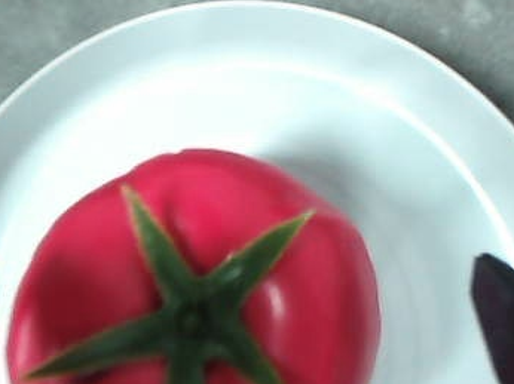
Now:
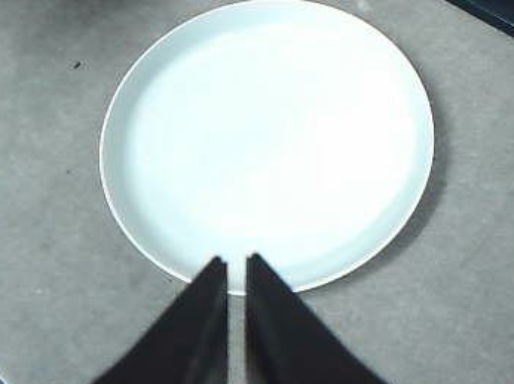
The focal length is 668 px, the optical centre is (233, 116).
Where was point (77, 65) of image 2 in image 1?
out of view
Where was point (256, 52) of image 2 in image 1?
[234, 106]
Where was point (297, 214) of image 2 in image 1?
out of view
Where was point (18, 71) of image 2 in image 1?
out of view
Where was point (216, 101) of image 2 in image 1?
hidden
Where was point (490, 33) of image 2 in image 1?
out of view
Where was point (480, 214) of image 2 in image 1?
out of view
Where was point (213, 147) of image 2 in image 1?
hidden
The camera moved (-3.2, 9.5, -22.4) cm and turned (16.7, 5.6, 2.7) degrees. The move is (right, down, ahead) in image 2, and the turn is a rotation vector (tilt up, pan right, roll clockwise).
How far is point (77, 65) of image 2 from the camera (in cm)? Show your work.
Same point in image 1: out of view, so can't triangulate
Depth by eye ≈ 44.0 cm
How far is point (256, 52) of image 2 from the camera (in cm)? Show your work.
Same point in image 1: (234, 106)
Lens distortion: small
Corrected for the turn = (234, 106) rotated by (-16.7, -5.6, -2.7) degrees = (171, 308)
Shift in y = 308 - 52 = 256 px
Pixels from centre = 308 - 116 = 192 px
Depth = (focal length × move down - pixels from centre × move ahead) / shift = (668 × 9.5 - 192 × (-22.4)) / 256 = (6346 - (-4300.8)) / 256 = 10646.8 / 256 = 41.6 cm
